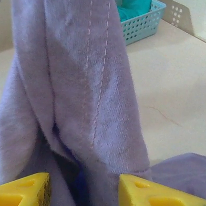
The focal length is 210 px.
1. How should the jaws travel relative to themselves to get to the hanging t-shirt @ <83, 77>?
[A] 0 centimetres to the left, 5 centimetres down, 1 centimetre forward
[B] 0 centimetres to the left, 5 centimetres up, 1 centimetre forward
[B]
